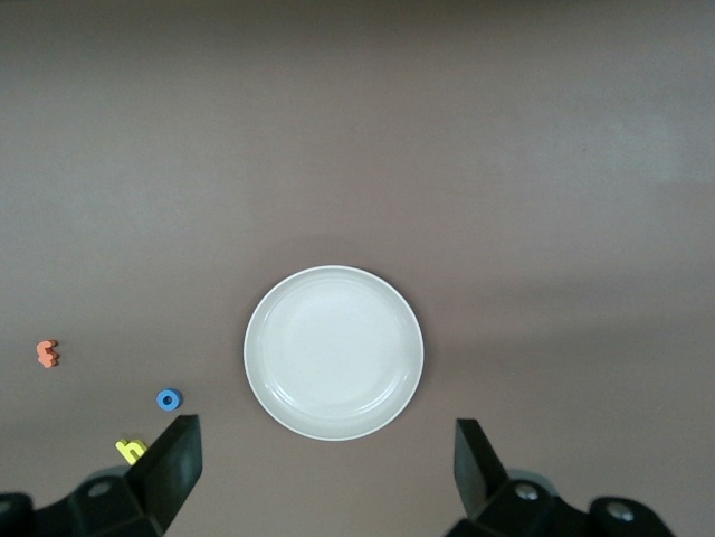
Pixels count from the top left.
How far back from the lens is the beige plate seen at column 333, row 352, in cm? A rough figure will do. Digits only.
=> 50
Length of the straight line joining the beige plate seen at column 333, row 352 and the spot at column 325, row 496, in cm? A rough figure will do. Digits only.
=> 18
Estimate the camera's range to the spot at column 588, row 408. (in cm) A rough figure will do. Digits only.
=> 51
What's the distance from my viewpoint to the spot at column 306, row 307, in cm? A rough figure will do. Digits only.
=> 49
Would you say the spot at column 325, row 496 lies more than 40 centimetres from where the camera is?
=> Yes.
Please tell me the depth of the spot at column 603, row 285 as seen from the camera. (in cm) A rough figure will do. Digits only.
=> 49
